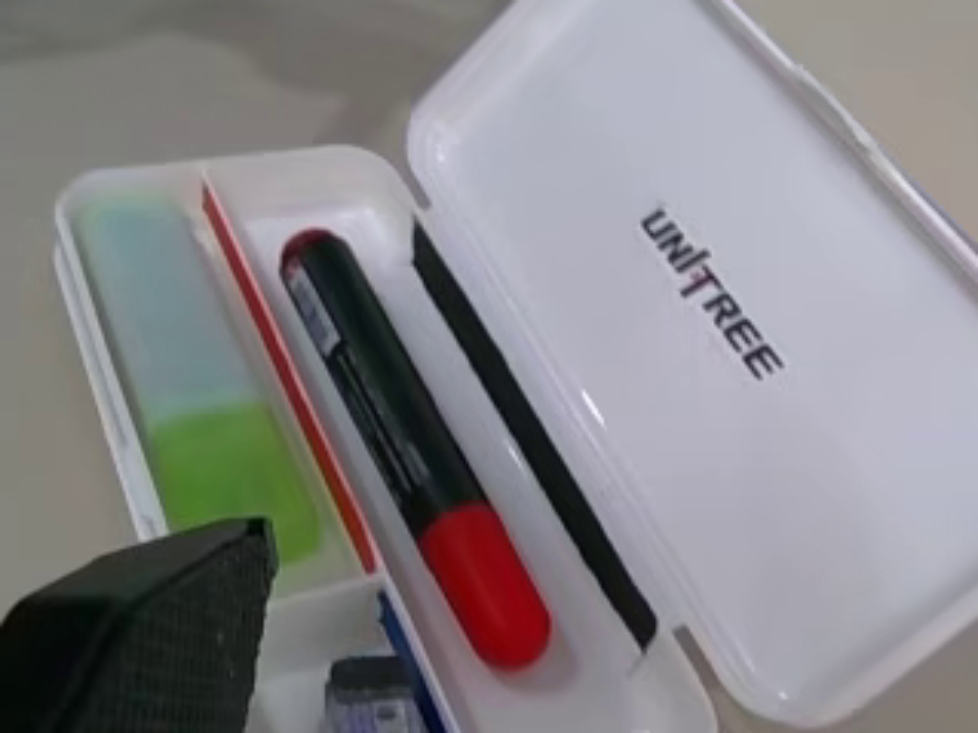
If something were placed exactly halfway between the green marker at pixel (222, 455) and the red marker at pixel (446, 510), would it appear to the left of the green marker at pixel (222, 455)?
No.
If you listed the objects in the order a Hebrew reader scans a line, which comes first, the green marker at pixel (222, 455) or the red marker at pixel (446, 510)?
The red marker.
